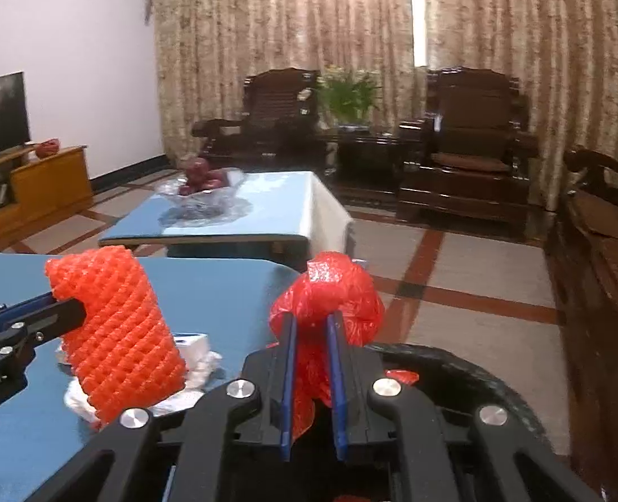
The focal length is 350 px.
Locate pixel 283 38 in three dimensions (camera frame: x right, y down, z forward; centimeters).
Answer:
(-22.7, -186.4, 264.2)

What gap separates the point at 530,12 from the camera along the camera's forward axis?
167.1 cm

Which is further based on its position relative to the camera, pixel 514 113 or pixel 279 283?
pixel 514 113

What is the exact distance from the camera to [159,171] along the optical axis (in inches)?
150.09

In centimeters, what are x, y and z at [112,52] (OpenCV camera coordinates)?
(-216.6, -214.2, 288.4)

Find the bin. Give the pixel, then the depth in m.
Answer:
[508,390], 0.305 m

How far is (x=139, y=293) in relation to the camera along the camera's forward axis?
0.624 feet

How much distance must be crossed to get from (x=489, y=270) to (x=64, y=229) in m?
2.937

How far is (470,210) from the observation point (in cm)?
181.9

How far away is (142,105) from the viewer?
11.392ft

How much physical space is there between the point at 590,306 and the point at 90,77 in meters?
4.184

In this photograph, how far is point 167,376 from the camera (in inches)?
6.84

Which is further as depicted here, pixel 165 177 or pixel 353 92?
pixel 165 177

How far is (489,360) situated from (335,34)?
102.28 inches

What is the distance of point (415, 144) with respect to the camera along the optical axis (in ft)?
6.361

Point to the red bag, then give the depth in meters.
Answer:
[328,294], 0.129 meters

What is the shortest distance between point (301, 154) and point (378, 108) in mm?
734

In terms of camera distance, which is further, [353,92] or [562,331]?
[353,92]

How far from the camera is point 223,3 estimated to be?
2751mm
